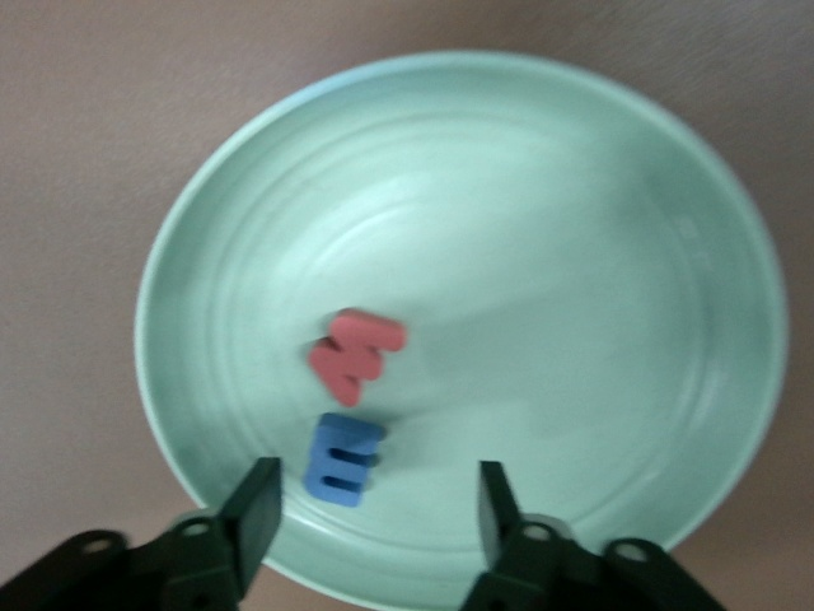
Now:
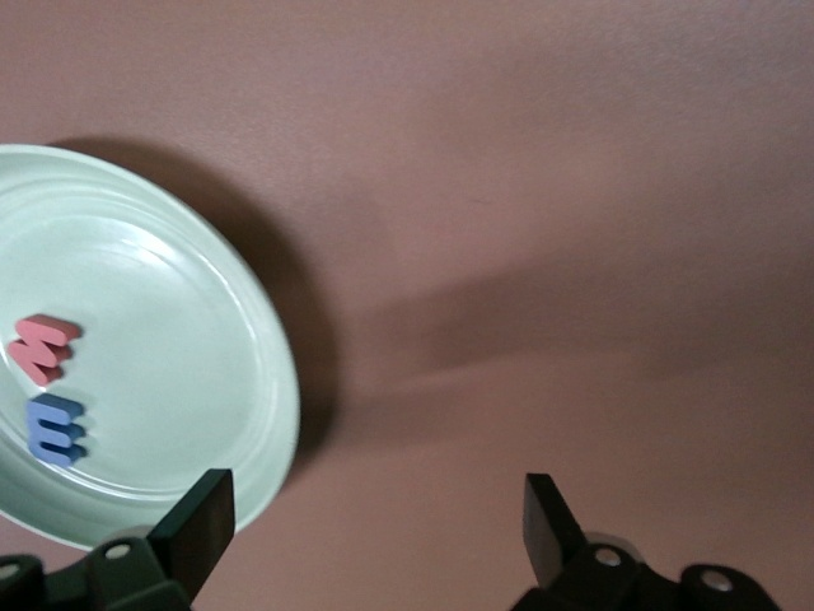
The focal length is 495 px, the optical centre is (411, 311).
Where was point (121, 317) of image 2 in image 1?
[478, 311]
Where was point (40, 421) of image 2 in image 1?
[330, 451]
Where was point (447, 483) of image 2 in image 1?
out of view
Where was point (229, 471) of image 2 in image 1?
on the gripper
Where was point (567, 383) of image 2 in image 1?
out of view
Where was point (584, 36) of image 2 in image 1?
out of view
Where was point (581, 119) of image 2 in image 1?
out of view
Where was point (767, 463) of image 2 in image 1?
out of view
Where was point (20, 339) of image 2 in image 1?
[325, 342]
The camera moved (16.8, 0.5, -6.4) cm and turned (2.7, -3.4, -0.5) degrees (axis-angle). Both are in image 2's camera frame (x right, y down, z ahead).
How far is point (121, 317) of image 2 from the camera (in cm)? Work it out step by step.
Match in image 1: (478, 311)
Lens distortion: small
Corrected for the turn = (478, 311) rotated by (-2.7, 3.4, 0.5) degrees = (508, 335)
Parallax in x = 508 - 121 = 387 px
Pixels from centre = 508 - 411 = 97 px
Depth = (focal length * move right - pixels from centre * move ahead) / parallax = (495 * 16.8 - 97 * (-6.4)) / 387 = (8316 - (-620.8)) / 387 = 8936.8 / 387 = 23.1 cm
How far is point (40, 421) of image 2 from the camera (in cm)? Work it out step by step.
Match in image 1: (330, 451)
Lens distortion: small
Corrected for the turn = (330, 451) rotated by (-2.7, 3.4, 0.5) degrees = (358, 475)
Parallax in x = 358 - 40 = 318 px
Pixels from centre = 358 - 411 = -53 px
Depth = (focal length * move right - pixels from centre * move ahead) / parallax = (495 * 16.8 - (-53) * (-6.4)) / 318 = (8316 - 339.2) / 318 = 7976.8 / 318 = 25.1 cm
